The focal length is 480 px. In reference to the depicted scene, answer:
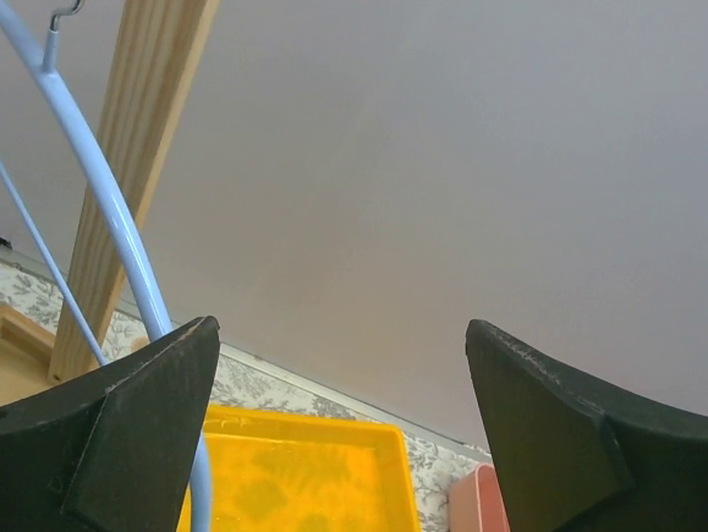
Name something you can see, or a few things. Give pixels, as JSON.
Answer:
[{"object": "light-blue hanger", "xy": [100, 182]}]

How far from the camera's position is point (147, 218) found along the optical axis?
62.8cm

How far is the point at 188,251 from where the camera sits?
0.657 m

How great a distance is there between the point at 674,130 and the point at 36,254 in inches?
32.46

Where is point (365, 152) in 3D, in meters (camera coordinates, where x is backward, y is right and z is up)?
(-0.533, 0.012, 0.126)

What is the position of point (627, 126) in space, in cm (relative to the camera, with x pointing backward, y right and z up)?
(-47.8, 27.3, 13.9)

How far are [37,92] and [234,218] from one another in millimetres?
257

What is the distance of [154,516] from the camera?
0.332ft

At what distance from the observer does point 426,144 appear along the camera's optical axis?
51.9cm

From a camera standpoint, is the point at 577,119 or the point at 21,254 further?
the point at 21,254

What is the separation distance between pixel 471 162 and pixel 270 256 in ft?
0.941

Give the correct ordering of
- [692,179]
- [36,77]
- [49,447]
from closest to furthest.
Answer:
[49,447]
[36,77]
[692,179]

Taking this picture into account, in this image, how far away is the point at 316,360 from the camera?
2.566ft

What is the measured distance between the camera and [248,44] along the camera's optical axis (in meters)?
0.471

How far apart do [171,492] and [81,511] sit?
4.0 cm

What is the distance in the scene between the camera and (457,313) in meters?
0.677

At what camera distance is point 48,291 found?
26.31 inches

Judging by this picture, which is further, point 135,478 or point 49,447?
point 135,478
